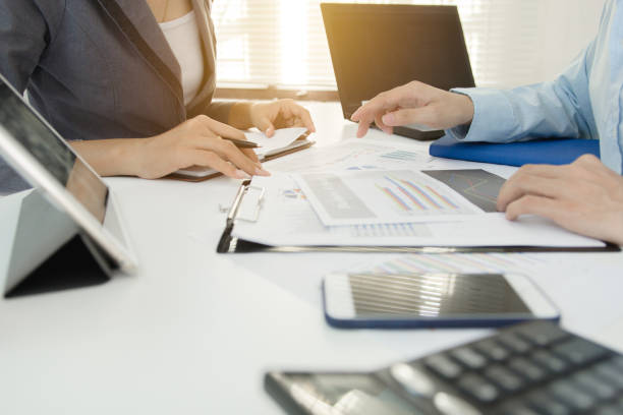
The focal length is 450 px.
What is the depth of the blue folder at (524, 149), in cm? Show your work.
Opposite edges: (429, 150), (599, 153)
Real span parallel to the image plane ≈ 29.0 cm
Span in pixels = √((599 - 429)² + (153 - 150)²) = 170 px
Distance = focal length × real span / span in pixels = 450 × 29.0 / 170 = 76.8 cm
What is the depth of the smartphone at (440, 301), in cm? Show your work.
Opposite edges: (322, 299), (552, 301)
Real span parallel to the image plane ≈ 16.2 cm
Span in pixels = √((552 - 322)² + (301 - 299)²) = 230 px
Distance = focal length × real span / span in pixels = 450 × 16.2 / 230 = 31.7 cm
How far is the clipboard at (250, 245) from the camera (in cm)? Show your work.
Opposite edges: (216, 247), (615, 245)
Real span parallel to the image plane ≈ 37.3 cm
Span in pixels = √((615 - 216)² + (247 - 245)²) = 399 px
Distance = focal length × real span / span in pixels = 450 × 37.3 / 399 = 42.1 cm
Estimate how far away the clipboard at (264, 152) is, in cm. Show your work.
Opposite edges: (169, 176), (305, 132)
Real span parallel to the image plane ≈ 25.3 cm
Span in pixels = √((305 - 169)² + (176 - 132)²) = 143 px
Distance = focal length × real span / span in pixels = 450 × 25.3 / 143 = 79.6 cm
